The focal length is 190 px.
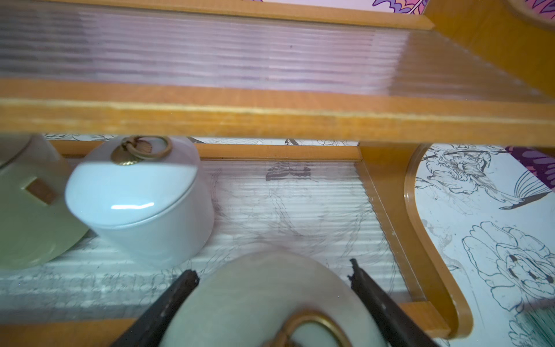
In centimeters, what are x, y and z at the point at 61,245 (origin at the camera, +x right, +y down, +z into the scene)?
(-17.6, 5.8, 16.2)

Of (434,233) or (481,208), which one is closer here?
(434,233)

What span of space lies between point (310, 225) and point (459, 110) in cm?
16.5

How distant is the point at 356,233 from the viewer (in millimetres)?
207

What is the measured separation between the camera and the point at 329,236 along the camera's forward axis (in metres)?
0.20

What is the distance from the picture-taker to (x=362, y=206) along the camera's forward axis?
0.753ft

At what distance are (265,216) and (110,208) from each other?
137 millimetres

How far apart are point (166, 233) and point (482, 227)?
12.84 inches

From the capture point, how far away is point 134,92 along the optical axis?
5.9cm

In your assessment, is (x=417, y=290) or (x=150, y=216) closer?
(x=150, y=216)

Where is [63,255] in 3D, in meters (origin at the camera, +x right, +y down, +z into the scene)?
(-0.187, 0.071, 0.174)

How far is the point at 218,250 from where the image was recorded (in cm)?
18.6

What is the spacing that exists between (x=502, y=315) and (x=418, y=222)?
101 mm

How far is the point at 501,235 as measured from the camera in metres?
0.22

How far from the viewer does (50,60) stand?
0.08 metres

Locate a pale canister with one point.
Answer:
(264, 294)

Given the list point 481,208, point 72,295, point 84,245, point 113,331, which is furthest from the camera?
point 481,208

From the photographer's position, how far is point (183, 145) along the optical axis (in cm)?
13.5
